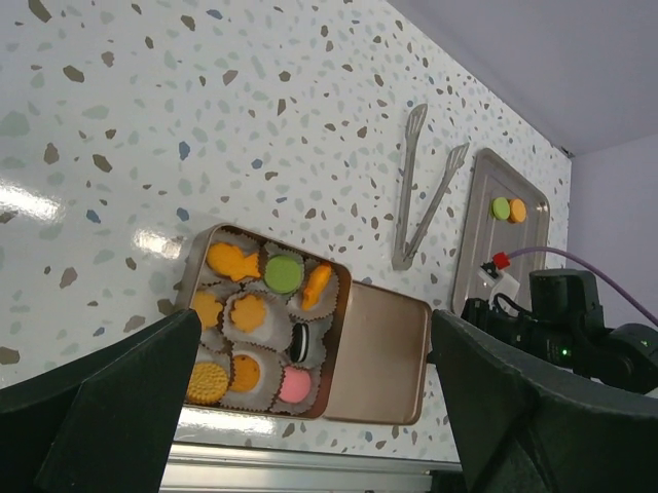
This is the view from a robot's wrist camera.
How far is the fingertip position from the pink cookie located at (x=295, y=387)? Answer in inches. 14.1
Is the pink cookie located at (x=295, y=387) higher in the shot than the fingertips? no
